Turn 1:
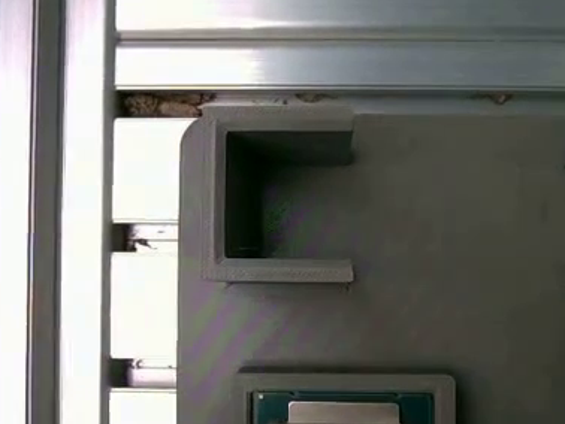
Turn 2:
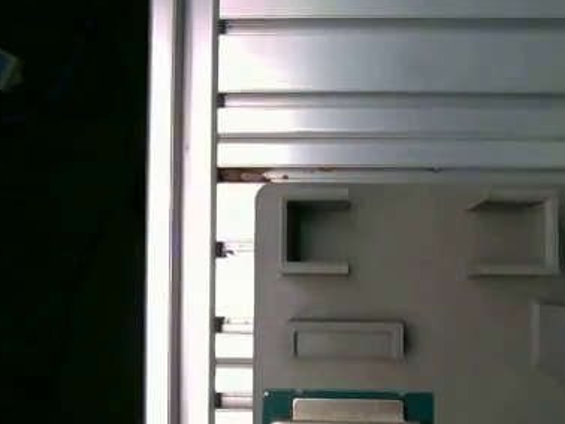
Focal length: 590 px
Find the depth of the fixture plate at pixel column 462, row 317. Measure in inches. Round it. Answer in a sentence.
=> The photo places the fixture plate at pixel column 462, row 317 at a depth of 12 inches.
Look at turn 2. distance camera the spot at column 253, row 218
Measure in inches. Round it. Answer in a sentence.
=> The scene depth at the spot at column 253, row 218 is 12 inches.
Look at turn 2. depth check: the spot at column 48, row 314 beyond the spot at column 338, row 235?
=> Yep.
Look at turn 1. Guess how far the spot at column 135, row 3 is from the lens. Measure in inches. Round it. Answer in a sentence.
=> The depth of the spot at column 135, row 3 is 7 inches.
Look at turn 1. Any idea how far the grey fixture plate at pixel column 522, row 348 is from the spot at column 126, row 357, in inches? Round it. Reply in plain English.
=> Straight-line distance, the grey fixture plate at pixel column 522, row 348 to the spot at column 126, row 357: 4 inches.
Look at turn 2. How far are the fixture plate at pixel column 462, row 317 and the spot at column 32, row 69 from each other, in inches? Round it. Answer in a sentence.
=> The segment joining the fixture plate at pixel column 462, row 317 and the spot at column 32, row 69 has a length of 45 inches.
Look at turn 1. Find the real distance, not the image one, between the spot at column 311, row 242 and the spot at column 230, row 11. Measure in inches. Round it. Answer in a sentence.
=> The Euclidean distance from the spot at column 311, row 242 to the spot at column 230, row 11 measures 3 inches.
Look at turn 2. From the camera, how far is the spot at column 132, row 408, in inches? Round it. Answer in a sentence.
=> The spot at column 132, row 408 has a depth from the camera of 45 inches.
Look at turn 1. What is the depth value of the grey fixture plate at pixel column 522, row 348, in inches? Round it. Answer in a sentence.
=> In camera coordinates, the grey fixture plate at pixel column 522, row 348 has a depth of 6 inches.
